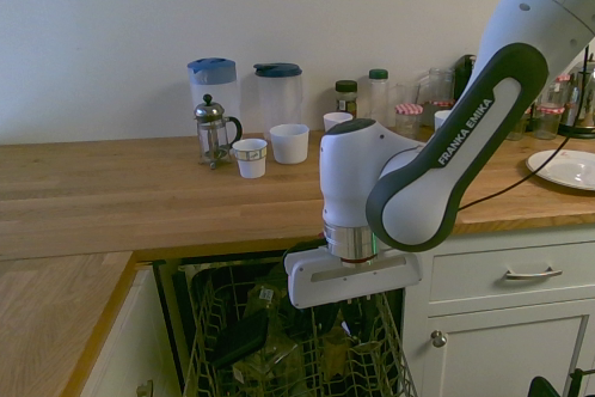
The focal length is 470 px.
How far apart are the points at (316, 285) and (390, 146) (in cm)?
22.0
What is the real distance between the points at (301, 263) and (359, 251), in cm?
8.1
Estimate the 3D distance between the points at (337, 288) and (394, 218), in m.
0.21
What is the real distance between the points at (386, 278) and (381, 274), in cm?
1.0
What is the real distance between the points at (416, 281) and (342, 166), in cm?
22.6
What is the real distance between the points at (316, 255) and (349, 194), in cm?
11.0
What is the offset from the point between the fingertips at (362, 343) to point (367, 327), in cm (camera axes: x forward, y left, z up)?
-2.2, -0.7, 3.2
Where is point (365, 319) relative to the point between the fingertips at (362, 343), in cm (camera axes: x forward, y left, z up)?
-2.7, -0.3, 4.5
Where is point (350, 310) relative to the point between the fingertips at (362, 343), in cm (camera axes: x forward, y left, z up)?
-3.9, 1.9, 6.2
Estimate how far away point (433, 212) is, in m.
0.50
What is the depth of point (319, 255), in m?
0.66
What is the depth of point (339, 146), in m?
0.59
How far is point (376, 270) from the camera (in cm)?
67.9
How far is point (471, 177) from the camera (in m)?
0.50
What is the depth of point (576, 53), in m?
0.49
